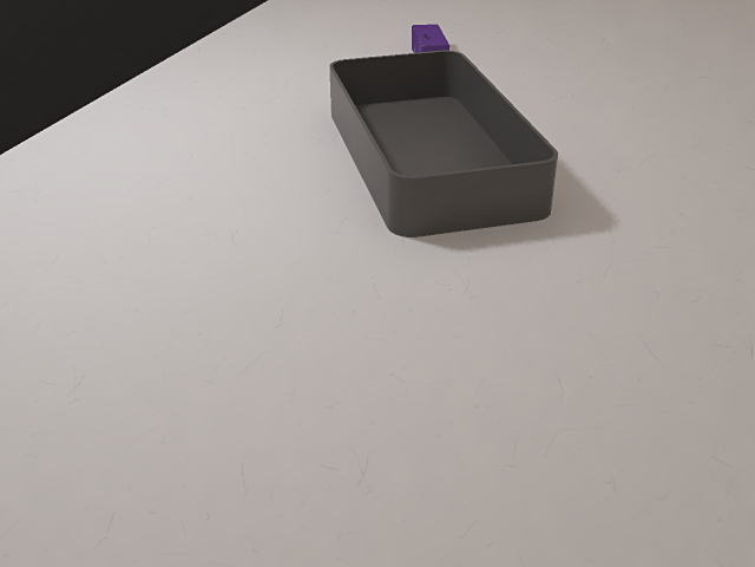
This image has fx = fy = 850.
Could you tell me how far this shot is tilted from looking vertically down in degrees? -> 56°
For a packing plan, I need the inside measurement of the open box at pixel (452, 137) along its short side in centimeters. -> 12.0 cm
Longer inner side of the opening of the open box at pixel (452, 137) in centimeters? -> 23.5 cm
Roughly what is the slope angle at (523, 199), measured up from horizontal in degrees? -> 90°
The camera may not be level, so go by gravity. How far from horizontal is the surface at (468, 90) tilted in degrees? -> 90°
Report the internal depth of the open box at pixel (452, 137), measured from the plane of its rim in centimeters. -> 4.4 cm
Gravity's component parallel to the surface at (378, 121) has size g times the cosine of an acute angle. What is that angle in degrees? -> 90°
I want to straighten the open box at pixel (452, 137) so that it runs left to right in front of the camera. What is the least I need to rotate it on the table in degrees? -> 76°
